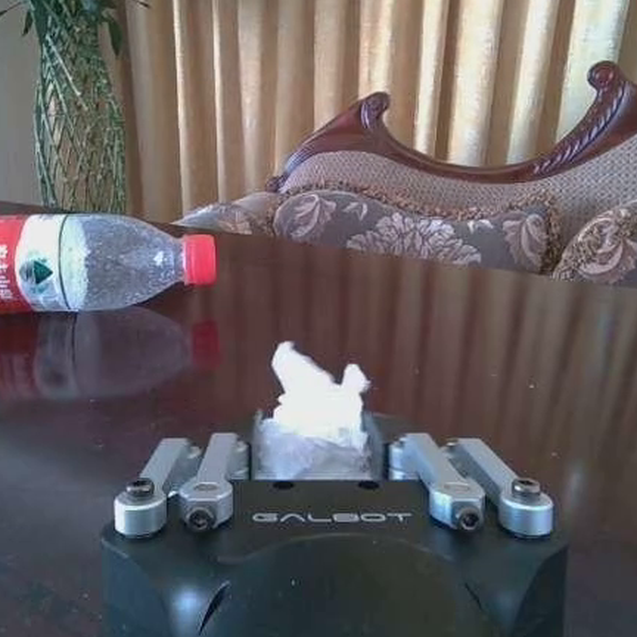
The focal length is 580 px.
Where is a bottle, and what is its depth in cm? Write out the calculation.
Pixel: (11, 263)
Opposite edges: (36, 216), (38, 310)
Apparent size = √((38 − 36)² + (310 − 216)²) = 94 px
Actual size ≈ 5.7 cm
Depth = focal length × actual size / apparent size = 580 × 5.7 / 94 = 35.2 cm
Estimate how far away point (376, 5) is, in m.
2.018
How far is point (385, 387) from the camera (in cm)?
27.6
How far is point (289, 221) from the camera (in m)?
1.494
